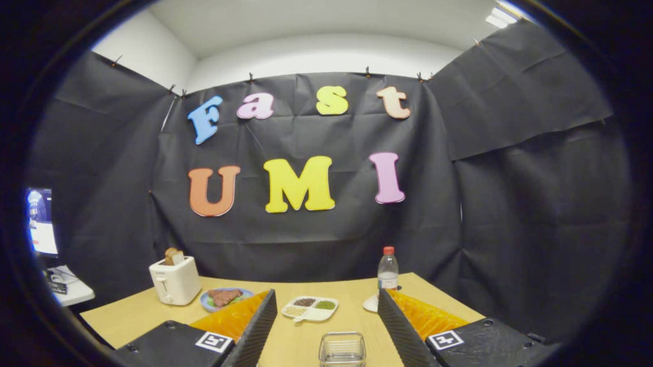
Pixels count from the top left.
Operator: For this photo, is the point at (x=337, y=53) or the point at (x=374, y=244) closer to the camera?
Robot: The point at (x=374, y=244)
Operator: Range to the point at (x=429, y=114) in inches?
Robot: 42 inches
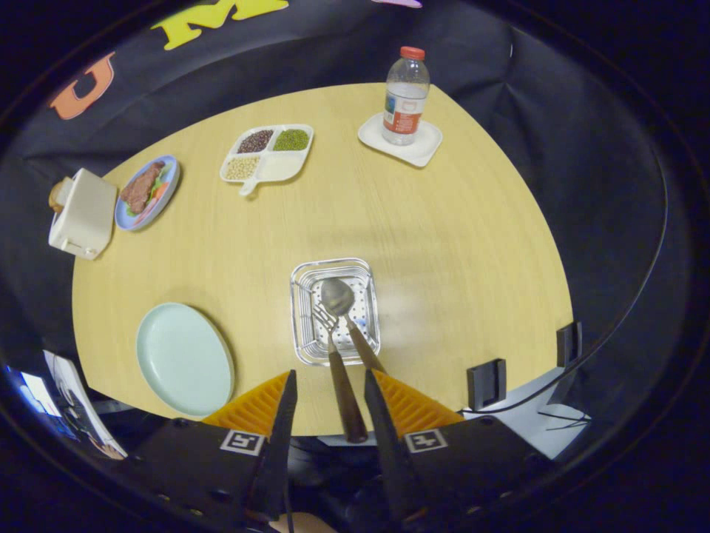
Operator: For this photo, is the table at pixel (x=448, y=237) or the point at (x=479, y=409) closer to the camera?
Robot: The point at (x=479, y=409)
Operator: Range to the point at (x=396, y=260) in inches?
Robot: 12 inches
